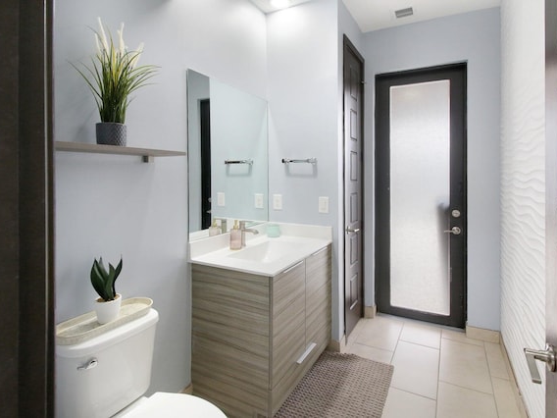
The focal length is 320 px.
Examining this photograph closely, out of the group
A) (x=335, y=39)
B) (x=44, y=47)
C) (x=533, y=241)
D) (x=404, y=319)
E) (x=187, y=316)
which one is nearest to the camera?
(x=44, y=47)

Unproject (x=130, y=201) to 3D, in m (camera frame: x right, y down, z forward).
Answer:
(-0.72, -0.04, 1.58)

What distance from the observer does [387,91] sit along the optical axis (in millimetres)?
3052

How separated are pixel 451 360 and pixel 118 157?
104 inches

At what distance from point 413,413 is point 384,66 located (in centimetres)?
283

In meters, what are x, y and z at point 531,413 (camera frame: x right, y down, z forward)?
(1.33, 1.07, 1.62)

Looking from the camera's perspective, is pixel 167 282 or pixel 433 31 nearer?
pixel 167 282

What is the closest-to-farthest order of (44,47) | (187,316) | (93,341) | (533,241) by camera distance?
(44,47)
(93,341)
(533,241)
(187,316)

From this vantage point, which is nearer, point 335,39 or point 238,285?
point 238,285

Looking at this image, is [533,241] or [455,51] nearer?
[533,241]

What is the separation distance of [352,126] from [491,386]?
2182 millimetres

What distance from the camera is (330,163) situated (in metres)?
2.46

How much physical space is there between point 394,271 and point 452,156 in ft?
3.95

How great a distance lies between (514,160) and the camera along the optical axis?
77.7 inches

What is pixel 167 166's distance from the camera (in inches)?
70.1

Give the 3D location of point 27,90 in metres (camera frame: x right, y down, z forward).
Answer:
(-0.29, -0.14, 0.37)

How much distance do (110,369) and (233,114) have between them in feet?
5.73

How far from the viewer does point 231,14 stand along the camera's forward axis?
2.26 meters

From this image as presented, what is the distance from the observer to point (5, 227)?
356mm

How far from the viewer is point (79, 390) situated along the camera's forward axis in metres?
1.14

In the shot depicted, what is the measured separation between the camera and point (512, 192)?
204 cm

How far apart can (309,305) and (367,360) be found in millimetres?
732

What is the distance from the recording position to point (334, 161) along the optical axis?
245 centimetres
